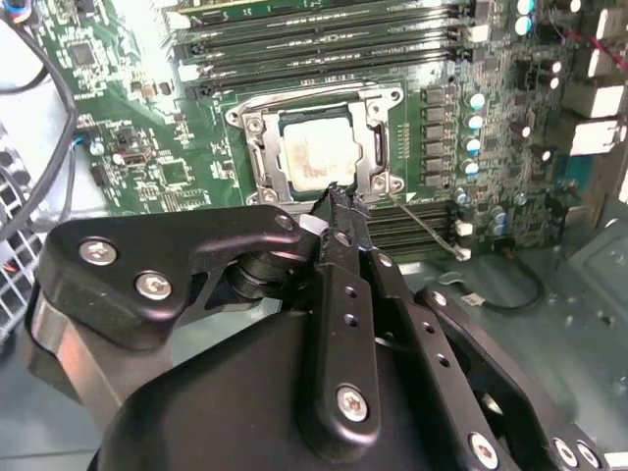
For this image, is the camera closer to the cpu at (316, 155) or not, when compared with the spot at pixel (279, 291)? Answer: No.
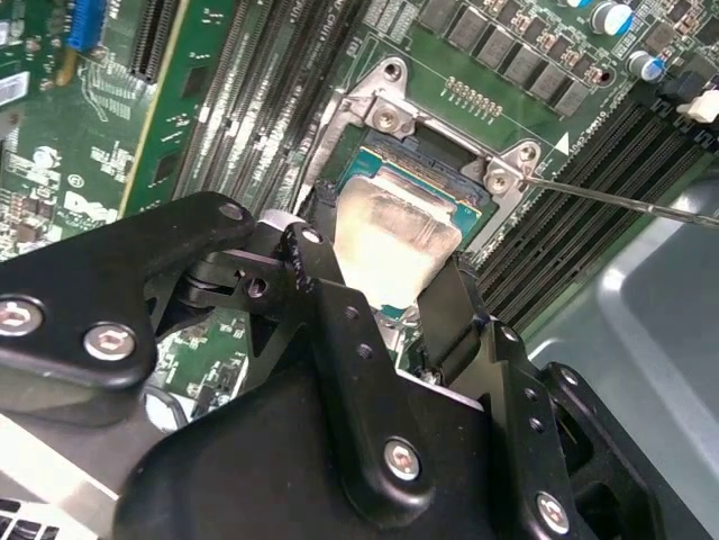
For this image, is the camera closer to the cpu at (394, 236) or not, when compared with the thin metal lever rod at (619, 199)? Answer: No.
